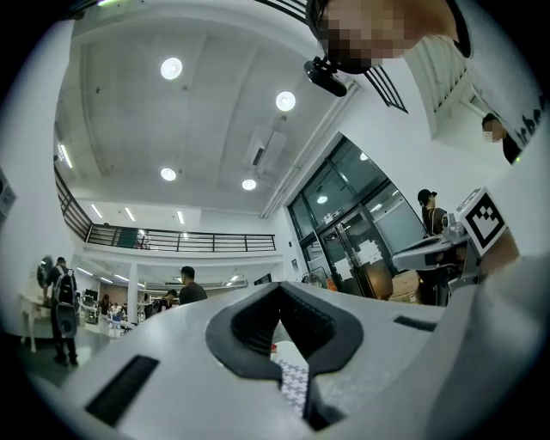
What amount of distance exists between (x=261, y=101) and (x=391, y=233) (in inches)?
198.64

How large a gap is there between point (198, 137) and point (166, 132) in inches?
43.55

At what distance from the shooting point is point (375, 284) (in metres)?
2.703

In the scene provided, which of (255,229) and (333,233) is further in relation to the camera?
(255,229)

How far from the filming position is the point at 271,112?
3358 millimetres

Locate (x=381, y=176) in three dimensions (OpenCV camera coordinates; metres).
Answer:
(2.761, -1.096, 2.800)

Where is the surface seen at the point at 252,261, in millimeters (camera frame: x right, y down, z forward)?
(-939, 1710, 4913)

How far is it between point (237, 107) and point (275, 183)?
333.5 centimetres

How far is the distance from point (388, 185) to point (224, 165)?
528.0 centimetres

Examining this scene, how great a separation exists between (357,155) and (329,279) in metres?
3.937

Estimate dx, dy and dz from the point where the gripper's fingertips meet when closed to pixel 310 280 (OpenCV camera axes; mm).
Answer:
(1130, 2015, 3878)

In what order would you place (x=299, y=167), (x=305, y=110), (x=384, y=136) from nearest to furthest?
(x=384, y=136), (x=305, y=110), (x=299, y=167)

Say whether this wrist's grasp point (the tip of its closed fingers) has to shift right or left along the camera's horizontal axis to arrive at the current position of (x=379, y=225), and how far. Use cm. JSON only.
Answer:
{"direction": "right", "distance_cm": 271.5}

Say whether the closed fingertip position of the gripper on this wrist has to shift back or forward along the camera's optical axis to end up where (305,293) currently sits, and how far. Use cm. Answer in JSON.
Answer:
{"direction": "back", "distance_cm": 2.9}

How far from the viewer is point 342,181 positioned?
387.5 centimetres

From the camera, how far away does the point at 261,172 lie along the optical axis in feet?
16.229

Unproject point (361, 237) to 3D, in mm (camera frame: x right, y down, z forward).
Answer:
(2430, 557, 3315)

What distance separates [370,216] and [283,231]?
11.615 feet

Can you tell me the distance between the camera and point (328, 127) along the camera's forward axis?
143.66 inches

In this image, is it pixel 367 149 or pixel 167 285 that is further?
pixel 167 285

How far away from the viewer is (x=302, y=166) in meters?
4.706

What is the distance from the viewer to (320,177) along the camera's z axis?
4.685 meters

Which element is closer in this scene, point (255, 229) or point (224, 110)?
point (224, 110)

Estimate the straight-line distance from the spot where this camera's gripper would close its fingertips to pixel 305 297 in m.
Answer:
0.034

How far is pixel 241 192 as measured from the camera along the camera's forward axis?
5.709m

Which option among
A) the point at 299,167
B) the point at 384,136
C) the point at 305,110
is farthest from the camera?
the point at 299,167

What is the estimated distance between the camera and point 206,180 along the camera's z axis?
4725mm
